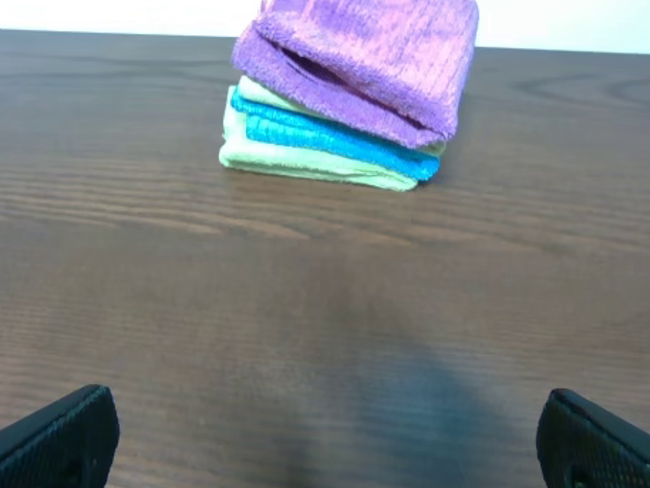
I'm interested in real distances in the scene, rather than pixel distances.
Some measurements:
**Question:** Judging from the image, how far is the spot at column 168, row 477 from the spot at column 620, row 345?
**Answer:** 25.2 centimetres

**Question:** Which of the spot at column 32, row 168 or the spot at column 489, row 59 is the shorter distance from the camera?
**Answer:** the spot at column 32, row 168

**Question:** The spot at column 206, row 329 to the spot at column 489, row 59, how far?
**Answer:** 45.5 centimetres

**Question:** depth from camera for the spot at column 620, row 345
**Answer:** 26.3 centimetres

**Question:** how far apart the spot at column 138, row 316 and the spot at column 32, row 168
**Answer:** 19.9 centimetres

